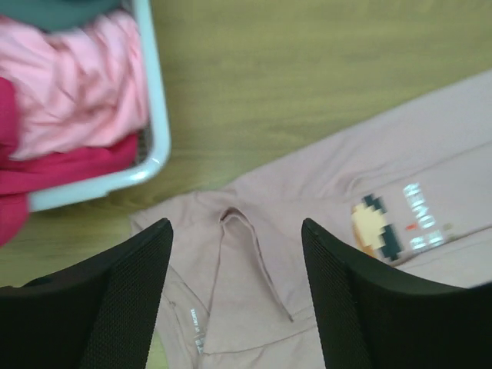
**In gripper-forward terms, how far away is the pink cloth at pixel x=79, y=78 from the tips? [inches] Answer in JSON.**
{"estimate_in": 6.4}

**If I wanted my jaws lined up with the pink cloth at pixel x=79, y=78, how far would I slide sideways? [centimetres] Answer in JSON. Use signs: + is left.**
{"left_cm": 14.3}

